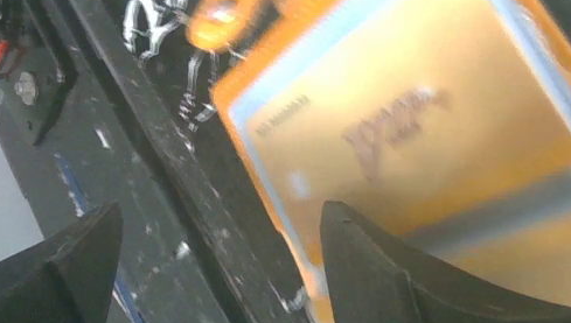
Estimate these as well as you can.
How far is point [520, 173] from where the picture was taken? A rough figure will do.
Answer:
That's 5 in.
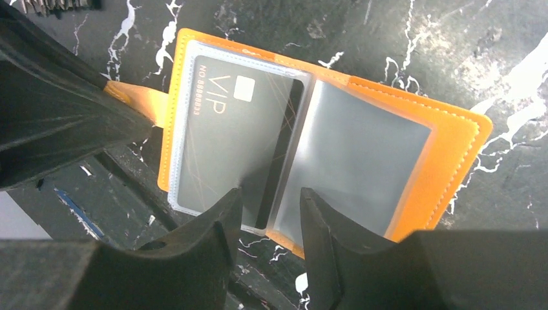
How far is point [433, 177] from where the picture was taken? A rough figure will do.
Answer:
That's 5 in.
